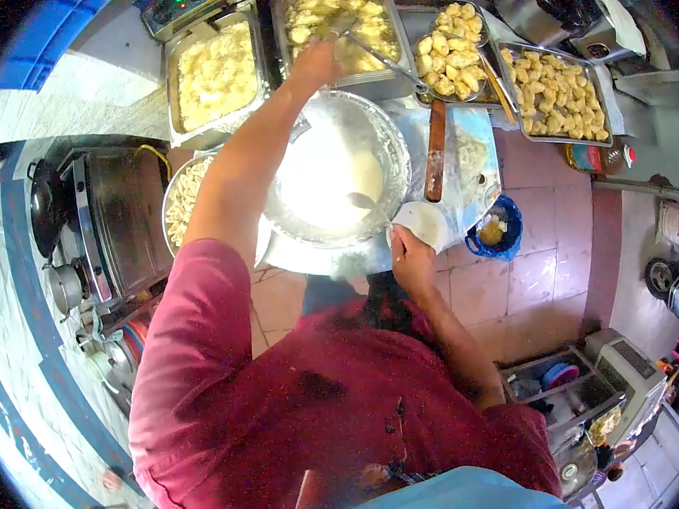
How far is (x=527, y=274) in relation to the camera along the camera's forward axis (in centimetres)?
135.0

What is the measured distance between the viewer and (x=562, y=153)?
3.403 ft

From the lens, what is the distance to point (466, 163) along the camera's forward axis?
63.2 centimetres

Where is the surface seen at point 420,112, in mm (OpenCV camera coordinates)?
(211, -383, 601)

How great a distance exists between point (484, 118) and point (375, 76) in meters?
0.367

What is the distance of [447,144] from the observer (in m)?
0.627

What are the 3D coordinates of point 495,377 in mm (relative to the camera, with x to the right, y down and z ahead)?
(955, 745, 1263)

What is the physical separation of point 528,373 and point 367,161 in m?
1.612

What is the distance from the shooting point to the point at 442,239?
68.8cm

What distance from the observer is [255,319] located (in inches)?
60.20

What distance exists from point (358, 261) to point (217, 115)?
1.779 ft

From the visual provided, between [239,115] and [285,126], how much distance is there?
227 mm

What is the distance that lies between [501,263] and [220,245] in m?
1.574

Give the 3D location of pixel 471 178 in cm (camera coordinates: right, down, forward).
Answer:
(36.7, -21.8, 64.2)

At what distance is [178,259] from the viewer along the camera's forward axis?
0.203m

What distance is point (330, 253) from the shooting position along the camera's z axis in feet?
2.410

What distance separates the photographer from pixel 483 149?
61.5cm

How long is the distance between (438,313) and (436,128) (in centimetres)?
38.8
